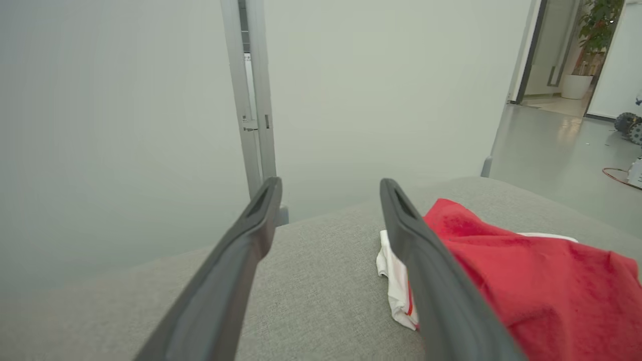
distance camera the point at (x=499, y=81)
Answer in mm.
roughly 905 millimeters
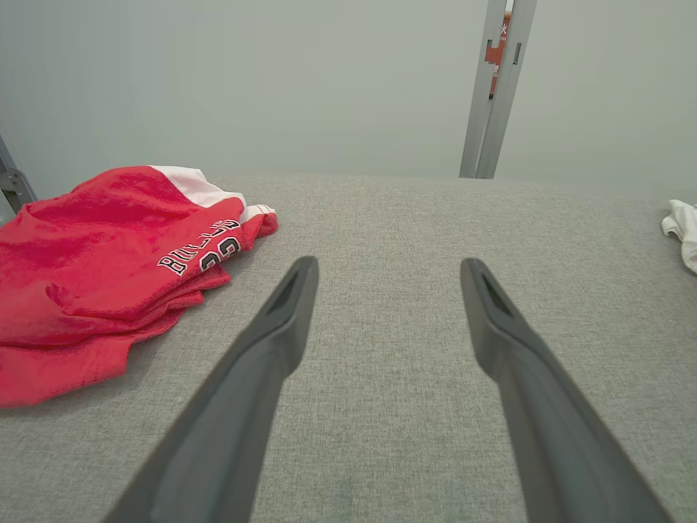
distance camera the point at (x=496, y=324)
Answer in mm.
roughly 78 millimeters
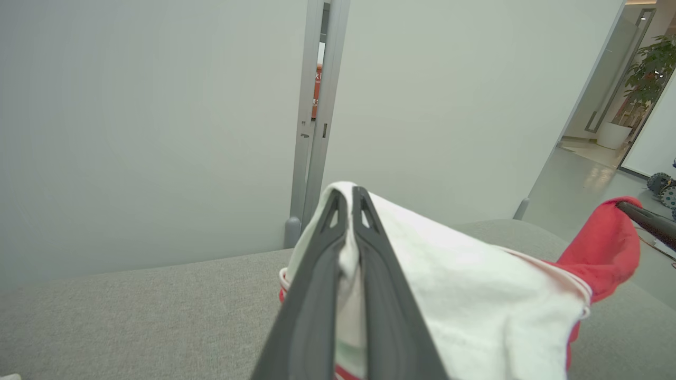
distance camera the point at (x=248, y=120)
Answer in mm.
roughly 542 millimeters
